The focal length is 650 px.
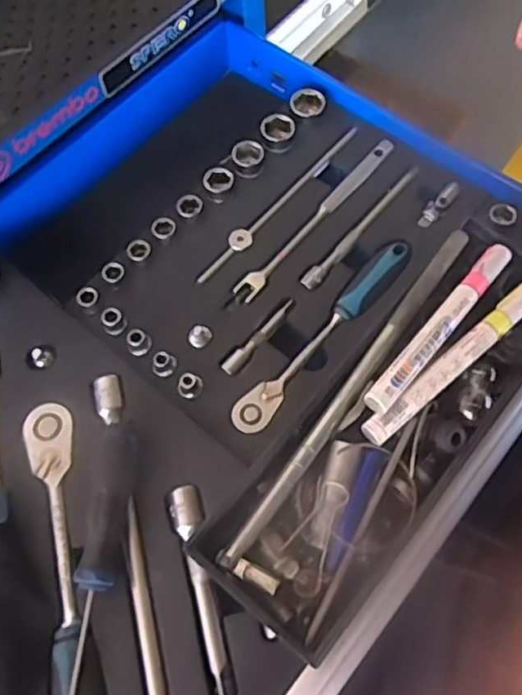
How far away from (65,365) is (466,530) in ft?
0.951

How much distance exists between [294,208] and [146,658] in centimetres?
33.1

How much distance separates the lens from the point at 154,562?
408 millimetres

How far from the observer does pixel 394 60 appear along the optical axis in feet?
5.894

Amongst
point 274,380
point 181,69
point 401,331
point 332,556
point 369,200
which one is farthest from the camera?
point 181,69

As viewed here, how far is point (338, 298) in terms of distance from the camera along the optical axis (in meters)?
0.476

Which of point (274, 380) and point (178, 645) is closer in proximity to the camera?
point (178, 645)

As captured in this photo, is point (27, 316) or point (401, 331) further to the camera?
point (27, 316)

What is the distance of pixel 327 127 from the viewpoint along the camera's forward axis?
1.759 feet

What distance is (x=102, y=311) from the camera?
479mm

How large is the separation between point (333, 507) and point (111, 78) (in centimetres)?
36.1

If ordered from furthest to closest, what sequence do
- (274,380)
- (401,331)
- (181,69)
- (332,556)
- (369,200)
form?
1. (181,69)
2. (369,200)
3. (274,380)
4. (401,331)
5. (332,556)

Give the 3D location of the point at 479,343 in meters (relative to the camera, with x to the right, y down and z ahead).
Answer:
(0.131, -0.003, 0.389)

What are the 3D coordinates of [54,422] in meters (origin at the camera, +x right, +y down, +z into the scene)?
(-0.139, 0.050, 0.445)

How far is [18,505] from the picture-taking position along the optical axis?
42.1 centimetres

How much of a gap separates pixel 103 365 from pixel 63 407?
39 millimetres

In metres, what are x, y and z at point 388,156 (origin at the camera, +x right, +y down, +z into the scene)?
(0.104, -0.156, 0.527)

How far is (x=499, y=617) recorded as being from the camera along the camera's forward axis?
1.245ft

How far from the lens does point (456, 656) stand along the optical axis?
0.387 meters

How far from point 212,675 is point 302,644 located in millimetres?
64

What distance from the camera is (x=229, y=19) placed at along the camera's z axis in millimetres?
577

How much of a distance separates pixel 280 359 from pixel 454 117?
139.3 cm

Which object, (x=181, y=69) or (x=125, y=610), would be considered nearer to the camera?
(x=125, y=610)
